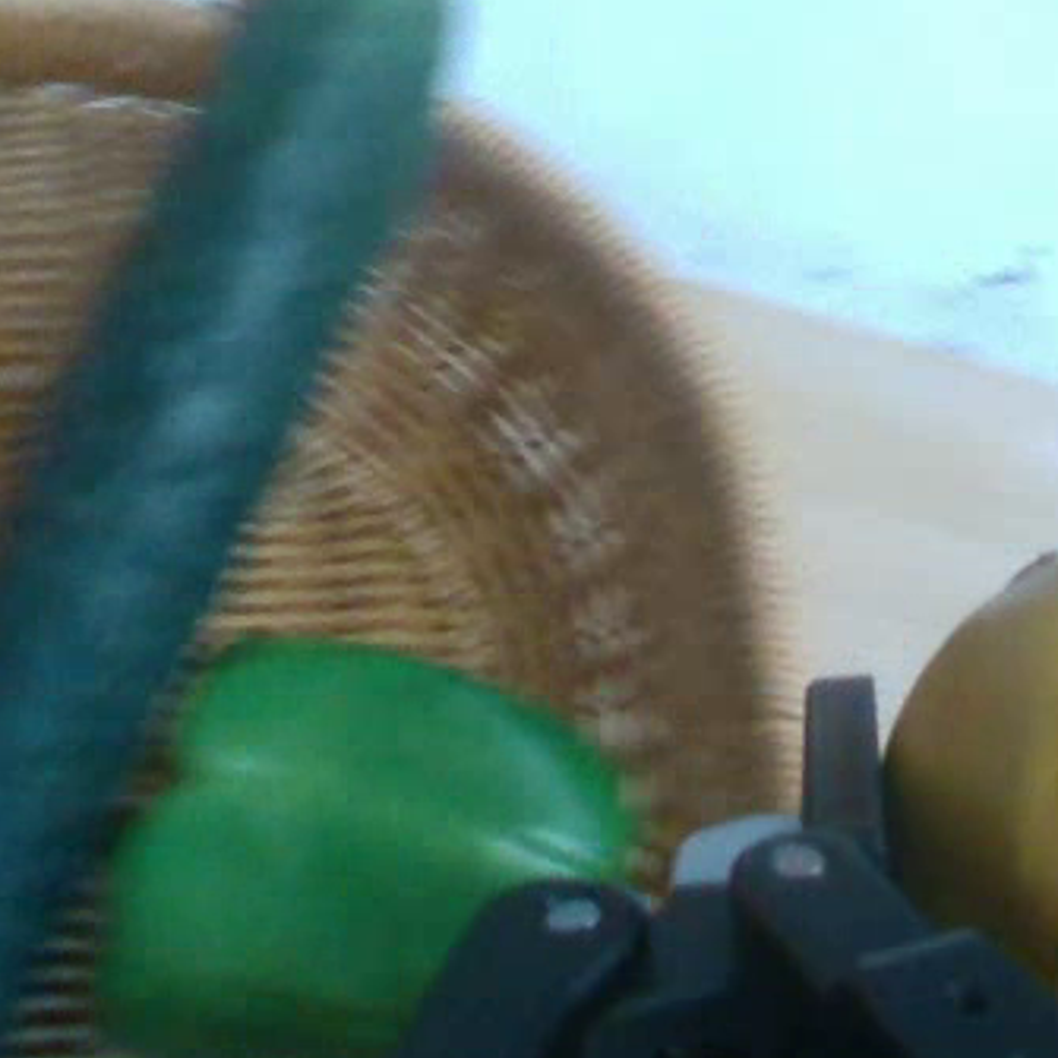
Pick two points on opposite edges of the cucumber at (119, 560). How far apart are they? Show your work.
Actual size ≈ 3.3 cm
Edge pixels: (12, 509), (211, 604)
Size in the image = √((211 − 12)² + (604 − 509)²) = 221 px
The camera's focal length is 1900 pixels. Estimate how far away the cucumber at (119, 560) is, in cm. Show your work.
Depth = focal length × actual size / size in the image = 1900 × 3.3 / 221 = 28.4 cm
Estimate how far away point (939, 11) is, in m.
0.495
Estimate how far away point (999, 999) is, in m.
0.108
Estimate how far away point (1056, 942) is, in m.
0.144
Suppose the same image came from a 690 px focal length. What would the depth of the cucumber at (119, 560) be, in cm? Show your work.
Depth = focal length × actual size / size in the image = 690 × 3.3 / 221 = 10.3 cm
